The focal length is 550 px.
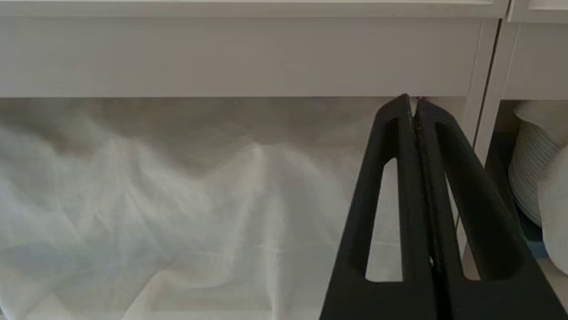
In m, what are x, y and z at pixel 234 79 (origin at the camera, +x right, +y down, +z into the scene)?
(-0.043, -0.074, 0.508)

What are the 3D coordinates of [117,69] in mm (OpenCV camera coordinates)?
(-145, -82, 509)

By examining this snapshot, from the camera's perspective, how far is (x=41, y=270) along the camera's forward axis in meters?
0.83

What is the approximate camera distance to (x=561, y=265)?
77.0cm

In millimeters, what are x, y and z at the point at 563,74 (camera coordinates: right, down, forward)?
(259, -79, 473)

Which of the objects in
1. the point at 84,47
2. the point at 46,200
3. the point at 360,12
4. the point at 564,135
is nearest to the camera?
the point at 360,12

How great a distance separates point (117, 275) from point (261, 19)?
20.42 inches

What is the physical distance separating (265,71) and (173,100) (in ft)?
1.09

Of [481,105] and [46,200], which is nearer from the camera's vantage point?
[481,105]

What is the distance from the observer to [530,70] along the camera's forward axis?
1.557ft

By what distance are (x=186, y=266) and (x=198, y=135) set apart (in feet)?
0.62

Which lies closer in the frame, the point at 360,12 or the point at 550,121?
the point at 360,12

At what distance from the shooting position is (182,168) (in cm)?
74.6

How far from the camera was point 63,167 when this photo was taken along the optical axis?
79.0 cm

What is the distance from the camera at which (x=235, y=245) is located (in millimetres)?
774

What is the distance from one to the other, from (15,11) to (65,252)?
442mm

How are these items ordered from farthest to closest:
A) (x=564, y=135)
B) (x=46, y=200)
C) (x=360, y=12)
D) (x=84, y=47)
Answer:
(x=46, y=200)
(x=564, y=135)
(x=84, y=47)
(x=360, y=12)

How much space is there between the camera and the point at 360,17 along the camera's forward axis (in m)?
0.45

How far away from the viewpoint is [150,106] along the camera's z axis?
79.3 cm

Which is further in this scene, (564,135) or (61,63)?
(564,135)

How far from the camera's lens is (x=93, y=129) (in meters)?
0.78

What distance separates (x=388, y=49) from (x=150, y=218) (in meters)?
0.45

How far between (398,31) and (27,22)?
308 mm
